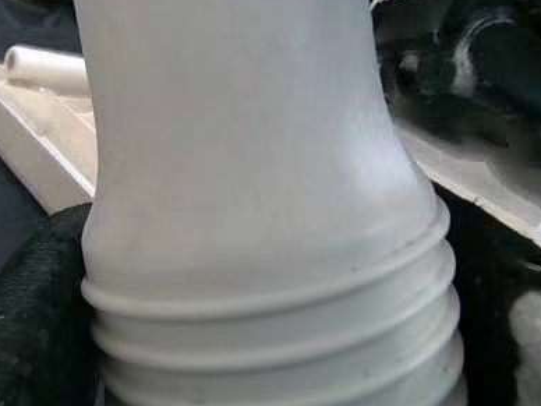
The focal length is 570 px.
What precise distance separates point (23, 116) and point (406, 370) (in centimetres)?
36.0

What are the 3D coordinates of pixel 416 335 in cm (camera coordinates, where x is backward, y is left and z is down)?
(-6.5, -1.6, 1.5)

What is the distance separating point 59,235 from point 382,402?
4.8cm

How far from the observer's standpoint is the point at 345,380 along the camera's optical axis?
0.062 metres

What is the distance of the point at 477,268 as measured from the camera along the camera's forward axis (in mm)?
70

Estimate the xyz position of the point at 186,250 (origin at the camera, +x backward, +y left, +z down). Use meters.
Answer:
(-0.064, 0.010, 0.006)

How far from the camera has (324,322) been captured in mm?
62

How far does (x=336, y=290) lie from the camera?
62 mm

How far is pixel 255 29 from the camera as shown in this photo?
6.2 centimetres

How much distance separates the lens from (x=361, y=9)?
0.070m

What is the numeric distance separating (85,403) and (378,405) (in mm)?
37

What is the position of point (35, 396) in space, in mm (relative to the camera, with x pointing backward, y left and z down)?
(-59, 26, 21)

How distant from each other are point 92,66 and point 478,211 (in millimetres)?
55

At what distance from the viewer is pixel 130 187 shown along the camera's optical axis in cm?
6.9

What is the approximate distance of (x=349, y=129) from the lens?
0.219 ft

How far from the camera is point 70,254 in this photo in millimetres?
75

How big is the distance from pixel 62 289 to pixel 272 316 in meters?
0.027

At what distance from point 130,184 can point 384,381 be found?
37mm
